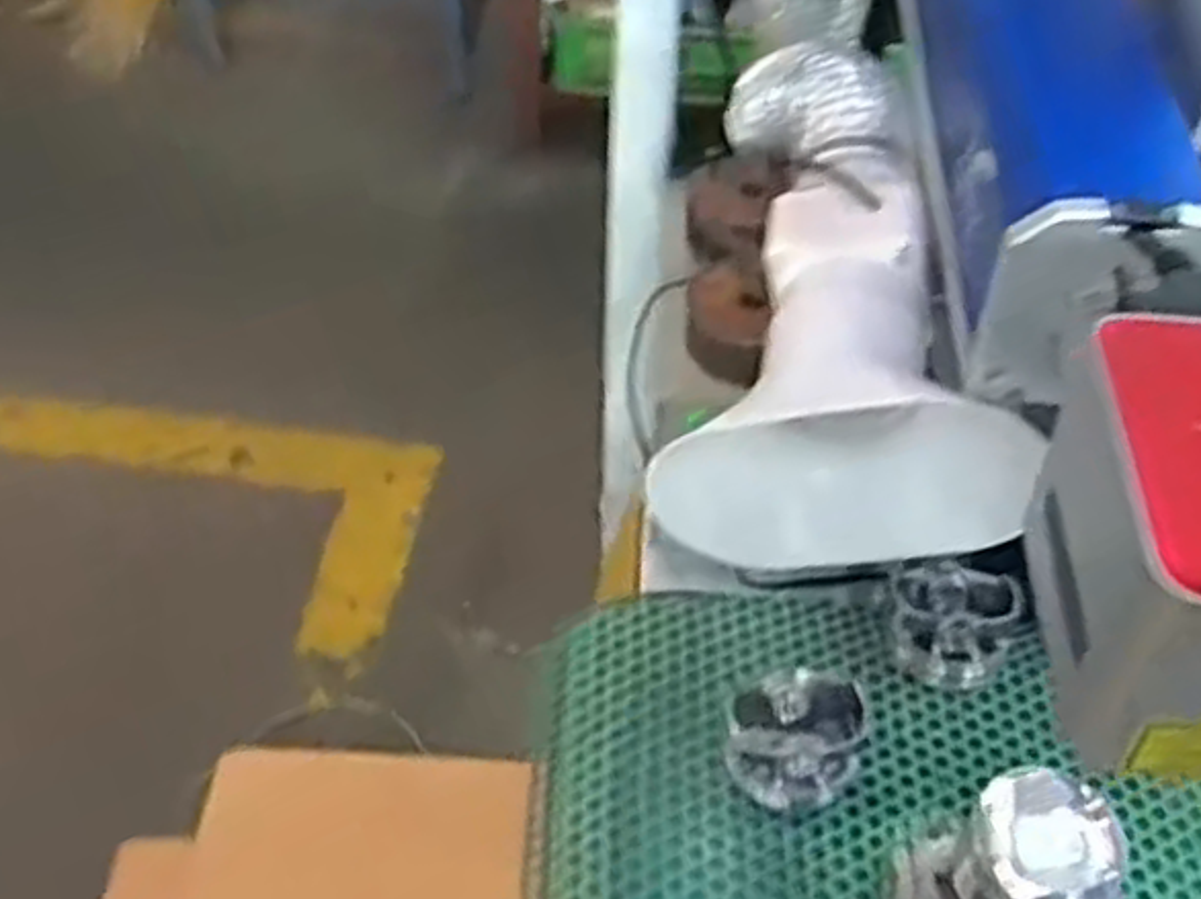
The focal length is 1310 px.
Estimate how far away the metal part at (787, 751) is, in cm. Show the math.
Endpoints: (795, 668), (795, 817)
Physical span: about 8.1 cm
Apparent span = 817 - 668 = 149 px
Distance from the camera = focal length * physical span / apparent span = 1310 * 8.1 / 149 = 71.2 cm
